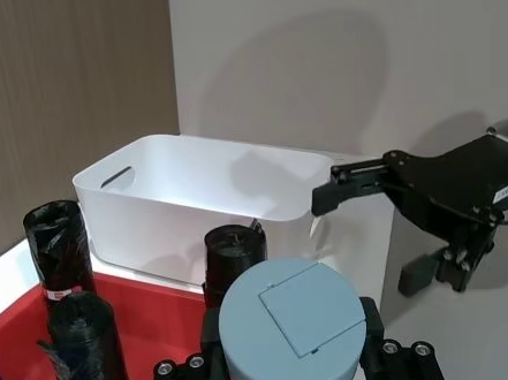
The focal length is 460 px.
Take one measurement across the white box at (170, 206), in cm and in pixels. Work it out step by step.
Physical span ≈ 27.8 cm
Endpoints: (78, 195), (311, 225)
Span in the image = √((311 − 78)² + (225 − 195)²) = 235 px
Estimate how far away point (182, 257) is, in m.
0.530
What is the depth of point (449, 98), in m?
0.851
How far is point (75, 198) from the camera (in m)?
0.732
